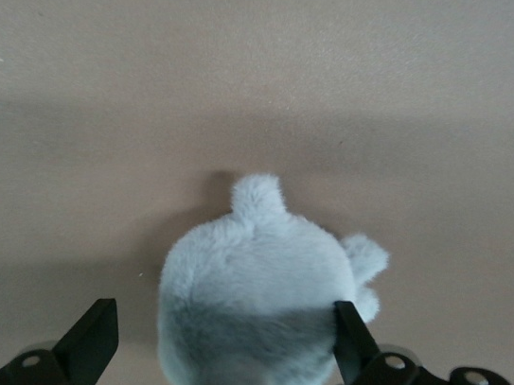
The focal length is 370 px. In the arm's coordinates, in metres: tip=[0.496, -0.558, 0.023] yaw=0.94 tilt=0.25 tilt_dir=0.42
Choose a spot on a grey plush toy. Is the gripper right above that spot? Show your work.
Grey plush toy: at (259, 306)
Going straight down, the gripper lands at: (225, 321)
Gap right in the image ≈ 0.011 m
Gap up in the image ≈ 0.018 m
Image right, in the arm's axes = (cos(yaw), sin(yaw)) = (cos(0.94), sin(0.94)) = (0.590, 0.808)
Image up, in the arm's axes = (-sin(yaw), cos(yaw)) = (-0.808, 0.590)
Move = gap right × image right + gap up × image up = 0.011 × (0.590, 0.808) + 0.018 × (-0.808, 0.590) = (-0.008, 0.020) m
Goal = tip + move = (0.496, -0.558) + (-0.008, 0.020) = (0.488, -0.538) m
Distance to move = √((-0.008)² + 0.020²) = 0.022 m
Lined up (within 0.02 m)? 0.022 ≥ 0.02, so no
